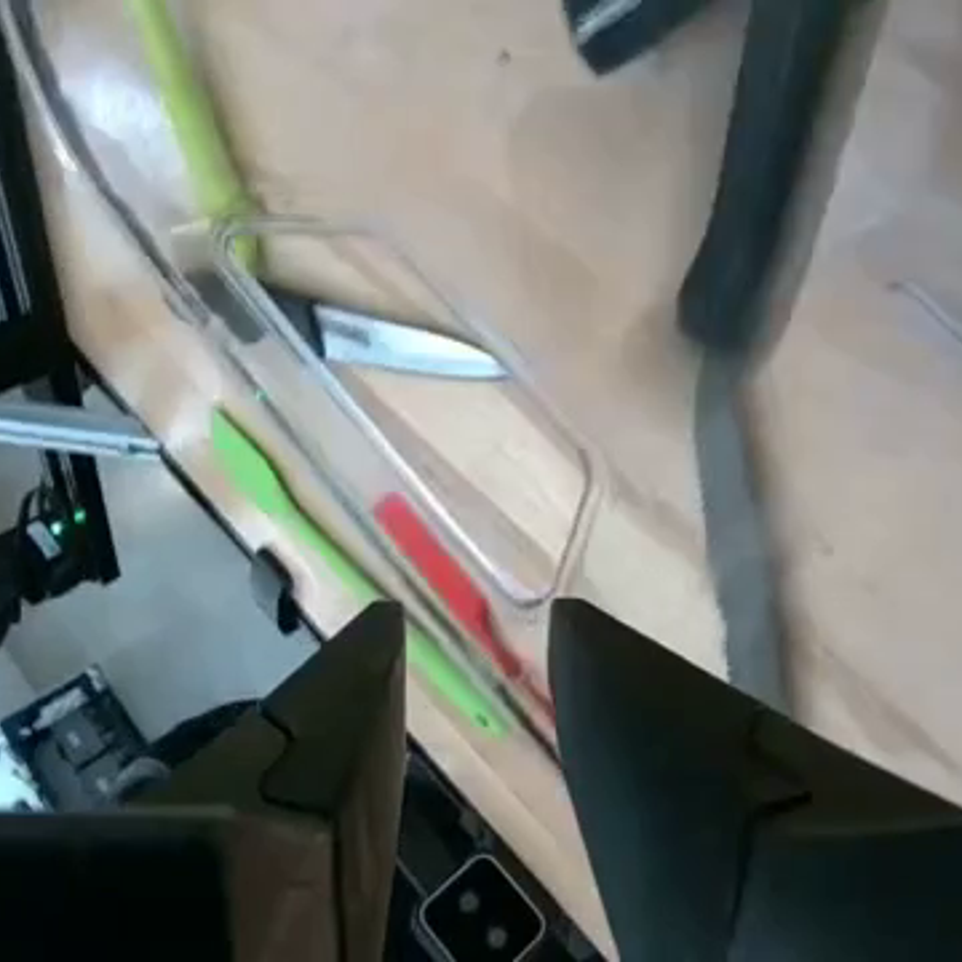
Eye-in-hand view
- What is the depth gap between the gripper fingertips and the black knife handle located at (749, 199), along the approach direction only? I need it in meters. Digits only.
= 0.077
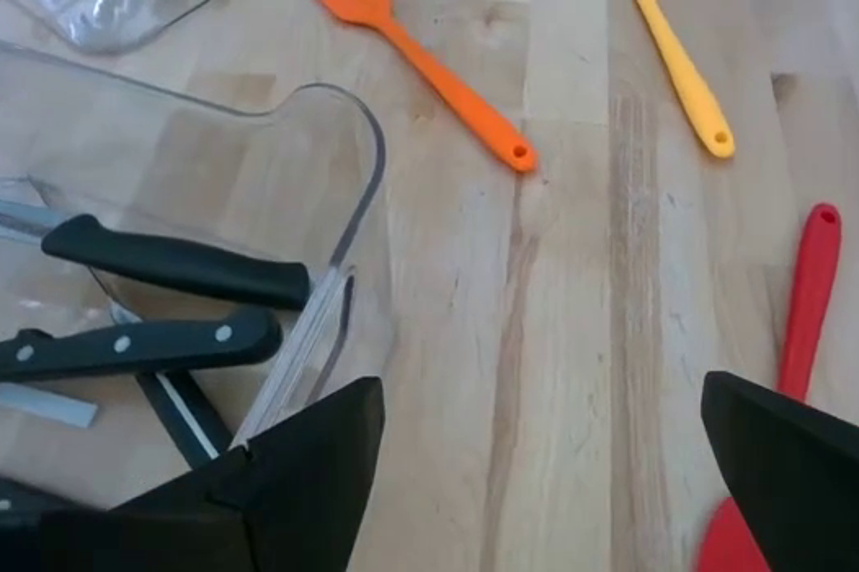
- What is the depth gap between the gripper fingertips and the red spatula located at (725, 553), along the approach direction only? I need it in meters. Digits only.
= 0.043
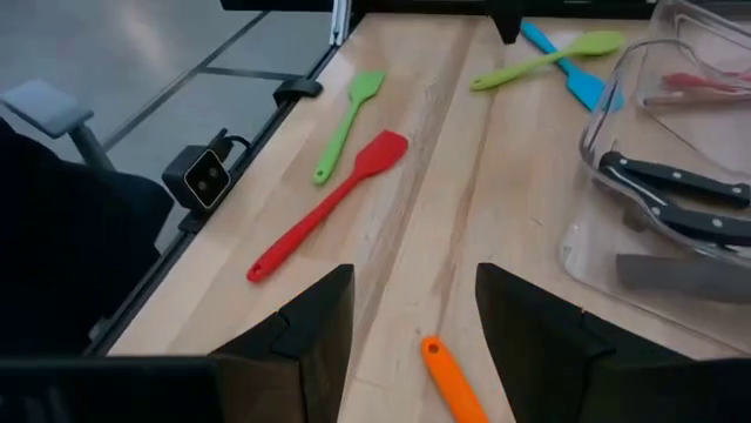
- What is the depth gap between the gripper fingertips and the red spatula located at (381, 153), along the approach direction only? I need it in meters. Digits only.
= 0.290
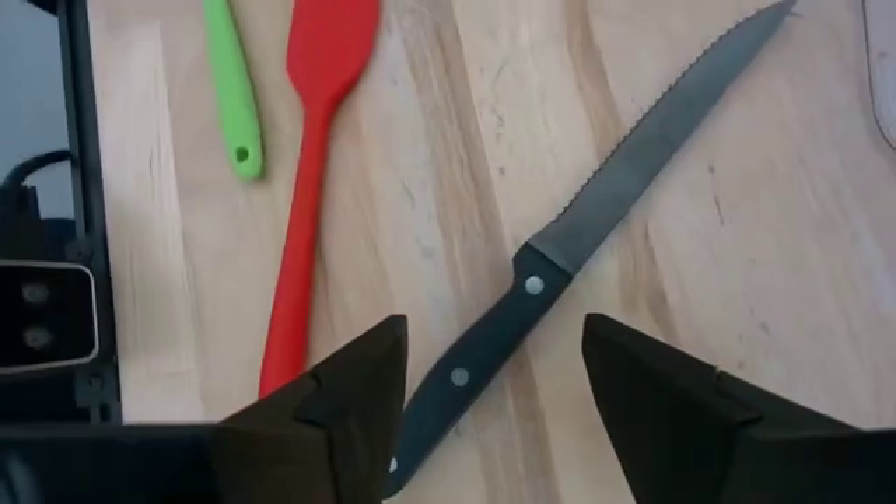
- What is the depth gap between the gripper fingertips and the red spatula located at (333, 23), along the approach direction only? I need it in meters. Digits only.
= 0.115
